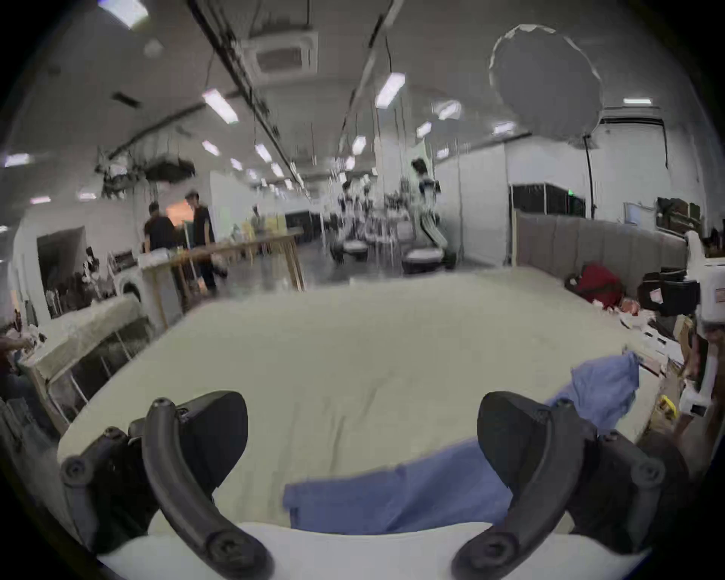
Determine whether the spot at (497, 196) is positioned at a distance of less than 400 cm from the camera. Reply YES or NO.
YES.
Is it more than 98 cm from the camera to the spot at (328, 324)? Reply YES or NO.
NO.
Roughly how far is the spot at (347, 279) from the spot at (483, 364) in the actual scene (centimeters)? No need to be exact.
Estimated: 276 cm.
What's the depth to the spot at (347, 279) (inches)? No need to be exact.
Maybe 123 in.
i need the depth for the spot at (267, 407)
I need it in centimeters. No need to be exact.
About 37 cm.
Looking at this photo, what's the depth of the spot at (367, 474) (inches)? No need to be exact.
It's 9 in away.
